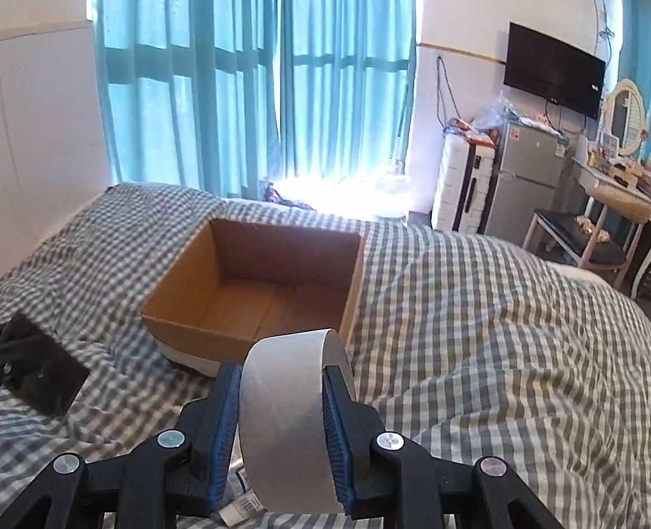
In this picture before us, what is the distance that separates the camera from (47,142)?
68.5cm

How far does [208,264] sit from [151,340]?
13.9cm

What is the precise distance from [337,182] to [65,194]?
1785 millimetres

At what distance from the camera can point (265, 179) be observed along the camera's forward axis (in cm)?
231.5

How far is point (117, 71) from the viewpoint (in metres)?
0.964

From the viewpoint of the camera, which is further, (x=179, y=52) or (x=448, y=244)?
(x=179, y=52)

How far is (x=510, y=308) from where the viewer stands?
1.385 feet

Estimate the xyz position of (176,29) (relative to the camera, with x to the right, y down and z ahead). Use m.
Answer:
(-0.588, -1.021, 1.151)

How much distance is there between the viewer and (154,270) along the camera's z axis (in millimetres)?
555

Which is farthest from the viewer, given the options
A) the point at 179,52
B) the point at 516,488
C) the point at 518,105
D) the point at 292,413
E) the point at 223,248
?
the point at 518,105

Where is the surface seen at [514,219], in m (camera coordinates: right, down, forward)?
(1.177, -0.286, 1.934)

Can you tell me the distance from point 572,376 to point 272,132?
7.344 ft

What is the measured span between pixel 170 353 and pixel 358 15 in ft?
7.560

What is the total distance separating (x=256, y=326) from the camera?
0.479 meters

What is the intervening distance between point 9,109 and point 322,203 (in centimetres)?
179.0

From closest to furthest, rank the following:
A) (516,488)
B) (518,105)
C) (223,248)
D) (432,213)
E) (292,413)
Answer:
(516,488) < (292,413) < (223,248) < (518,105) < (432,213)

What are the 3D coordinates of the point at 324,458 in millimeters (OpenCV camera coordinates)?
(1, 60, 97)

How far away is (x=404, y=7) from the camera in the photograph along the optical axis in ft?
5.895

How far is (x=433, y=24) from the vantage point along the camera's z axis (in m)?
1.792

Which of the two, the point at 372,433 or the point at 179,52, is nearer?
the point at 372,433

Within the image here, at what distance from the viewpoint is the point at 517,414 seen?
284 millimetres

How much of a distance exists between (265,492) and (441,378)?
317mm

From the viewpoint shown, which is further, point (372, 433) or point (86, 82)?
point (86, 82)
